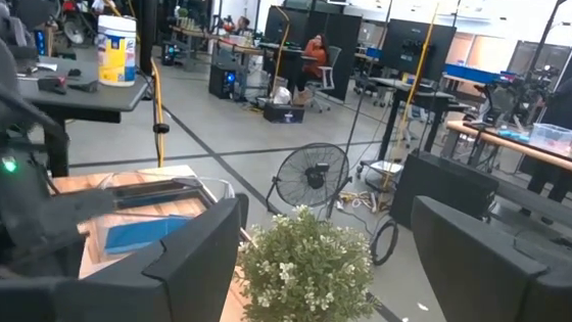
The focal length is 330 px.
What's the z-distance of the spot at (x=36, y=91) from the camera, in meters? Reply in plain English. The range from the camera to the spot at (x=36, y=91) is 0.913m.
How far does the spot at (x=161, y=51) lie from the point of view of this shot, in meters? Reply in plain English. The range from the camera to the spot at (x=161, y=51) is 5.943m.
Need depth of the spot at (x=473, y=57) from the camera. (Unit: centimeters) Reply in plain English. The camera sees the spot at (x=473, y=57) at a depth of 470.7cm.
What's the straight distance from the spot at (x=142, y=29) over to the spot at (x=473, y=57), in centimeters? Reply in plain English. Between the spot at (x=142, y=29) and the spot at (x=473, y=57), the distance is 488.6cm.
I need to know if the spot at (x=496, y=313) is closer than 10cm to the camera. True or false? True
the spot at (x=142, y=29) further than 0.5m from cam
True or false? True
